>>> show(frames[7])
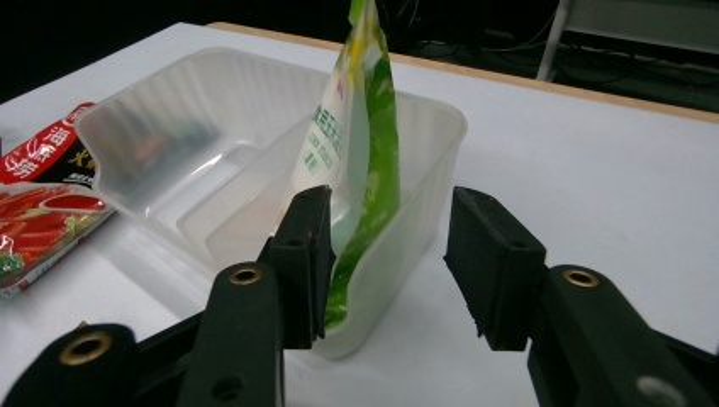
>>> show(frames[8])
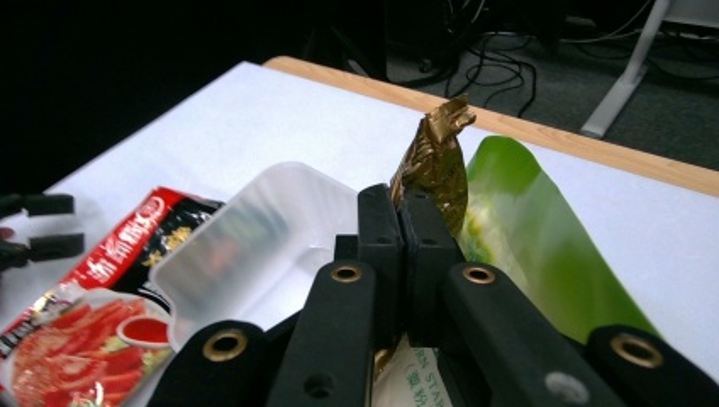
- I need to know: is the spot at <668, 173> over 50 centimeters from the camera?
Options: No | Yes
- No
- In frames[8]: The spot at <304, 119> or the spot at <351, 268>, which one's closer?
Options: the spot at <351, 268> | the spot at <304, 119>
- the spot at <351, 268>
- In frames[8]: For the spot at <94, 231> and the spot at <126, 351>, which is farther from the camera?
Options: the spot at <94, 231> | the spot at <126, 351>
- the spot at <94, 231>
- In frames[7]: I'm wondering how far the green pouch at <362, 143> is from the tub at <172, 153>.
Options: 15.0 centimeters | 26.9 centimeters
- 26.9 centimeters
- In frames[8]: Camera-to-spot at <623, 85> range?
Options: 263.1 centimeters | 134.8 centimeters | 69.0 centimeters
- 134.8 centimeters
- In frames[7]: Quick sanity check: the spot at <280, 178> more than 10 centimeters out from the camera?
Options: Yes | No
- Yes
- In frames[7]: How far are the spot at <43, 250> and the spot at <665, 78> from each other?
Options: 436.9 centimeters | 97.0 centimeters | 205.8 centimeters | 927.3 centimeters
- 205.8 centimeters
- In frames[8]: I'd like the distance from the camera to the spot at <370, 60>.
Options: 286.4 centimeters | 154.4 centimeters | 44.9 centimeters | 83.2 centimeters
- 154.4 centimeters
